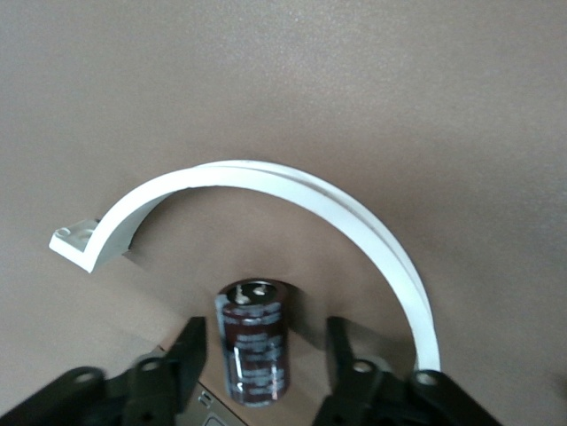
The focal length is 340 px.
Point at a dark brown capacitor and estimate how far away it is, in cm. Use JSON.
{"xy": [252, 342], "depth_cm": 13.3}
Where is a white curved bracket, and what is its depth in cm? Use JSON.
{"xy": [266, 181], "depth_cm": 11.9}
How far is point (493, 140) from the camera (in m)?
0.117
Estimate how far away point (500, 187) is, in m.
0.120
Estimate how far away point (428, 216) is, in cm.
13.0
